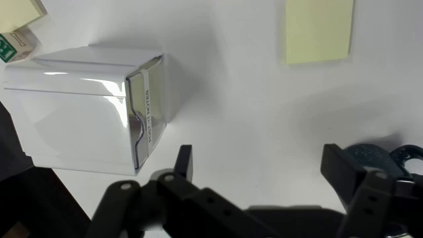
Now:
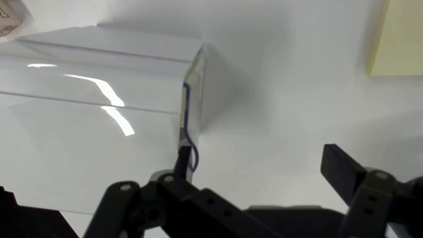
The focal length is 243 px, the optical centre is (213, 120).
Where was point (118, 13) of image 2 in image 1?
[100, 35]
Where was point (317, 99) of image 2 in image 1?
[253, 86]
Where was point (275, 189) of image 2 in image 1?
[236, 163]
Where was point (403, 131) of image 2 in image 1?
[326, 106]
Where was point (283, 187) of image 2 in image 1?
[242, 161]
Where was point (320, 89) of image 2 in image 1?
[253, 78]
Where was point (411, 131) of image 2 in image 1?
[332, 106]
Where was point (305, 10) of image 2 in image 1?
[230, 21]
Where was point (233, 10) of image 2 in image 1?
[179, 26]
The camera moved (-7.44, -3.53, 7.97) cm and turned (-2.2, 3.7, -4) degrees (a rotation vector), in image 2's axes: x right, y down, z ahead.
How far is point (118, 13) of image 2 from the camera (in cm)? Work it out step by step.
Match in image 1: (100, 35)
Lens distortion: small
Without the rotation = (100, 35) rotated by (2.2, -3.7, 4) degrees = (85, 13)
Disparity in x = 85 - 118 = -33 px
Pixels from centre = 85 - 213 = -128 px
Depth = (focal length × move right - pixels from centre × move ahead) / disparity = (243 × (-7.44) - (-128) × 7.97) / (-33) = (-1807.92 - (-1020.16)) / (-33) = -787.76 / (-33) = 23.9 cm
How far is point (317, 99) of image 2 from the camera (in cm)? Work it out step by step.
Match in image 1: (253, 86)
Lens distortion: small
Without the rotation = (253, 86) rotated by (2.2, -3.7, 4) degrees = (240, 79)
Disparity in x = 240 - 317 = -77 px
Pixels from centre = 240 - 213 = 27 px
Depth = (focal length × move right - pixels from centre × move ahead) / disparity = (243 × (-7.44) - 27 × 7.97) / (-77) = (-1807.92 - 215.19) / (-77) = -2023.11 / (-77) = 26.3 cm
